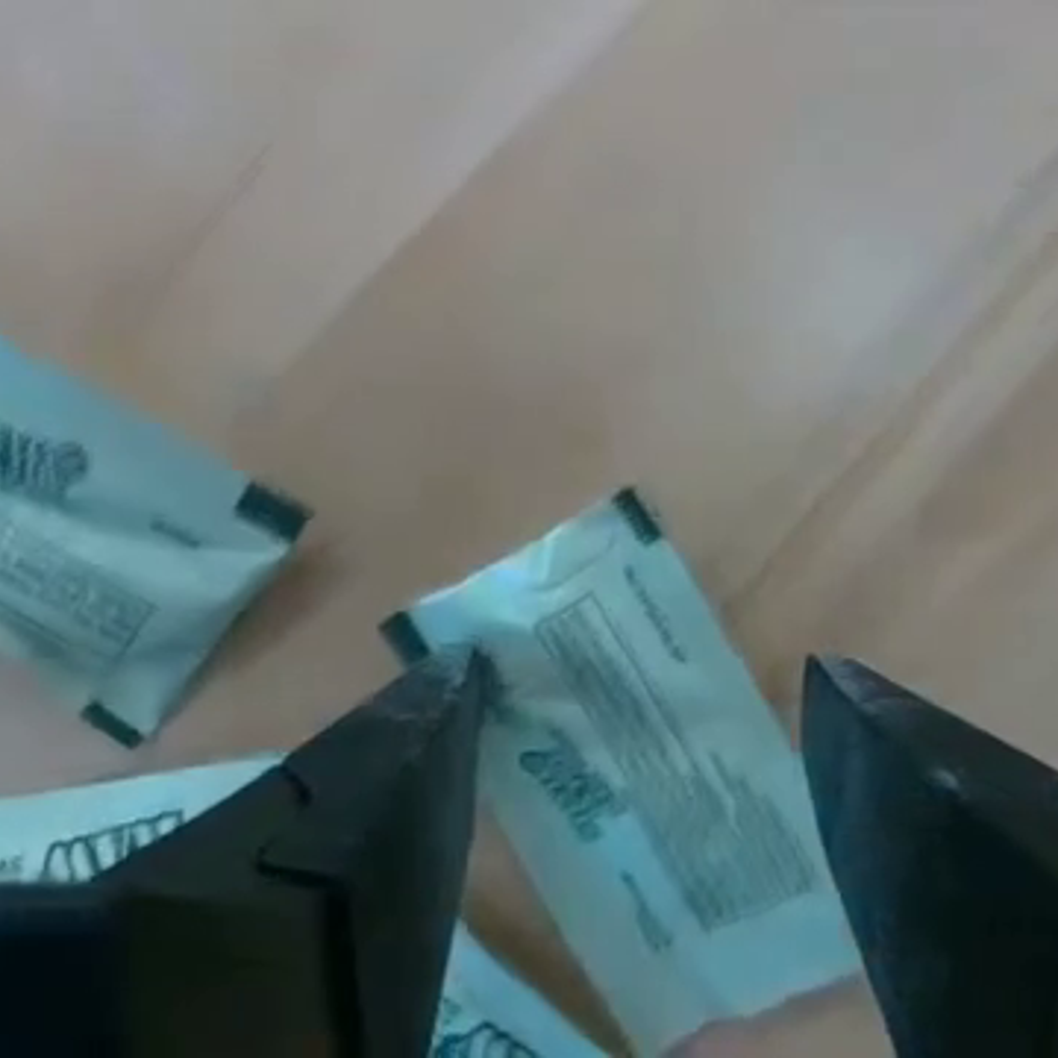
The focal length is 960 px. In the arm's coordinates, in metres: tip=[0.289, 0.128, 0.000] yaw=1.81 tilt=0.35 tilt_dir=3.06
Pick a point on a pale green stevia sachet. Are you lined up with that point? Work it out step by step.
Pale green stevia sachet: pixel (636, 765)
Going straight down, the gripper lands at: (655, 703)
Gap right in the image ≈ -0.002 m
Gap up in the image ≈ -0.007 m
Image right, in the arm's axes = (cos(yaw), sin(yaw)) = (cos(1.81), sin(1.81)) = (-0.237, 0.972)
Image up, in the arm's axes = (-sin(yaw), cos(yaw)) = (-0.972, -0.237)
Move = gap right × image right + gap up × image up = -0.002 × (-0.237, 0.972) + (-0.007) × (-0.972, -0.237) = (0.007, 0.000) m
New position = tip + move = (0.289, 0.128) + (0.007, 0.000) = (0.296, 0.128) m
Length of the move = √(0.007² + 0.000²) = 0.007 m
Lined up (within 0.02 m)? 0.007 < 0.02, so yes
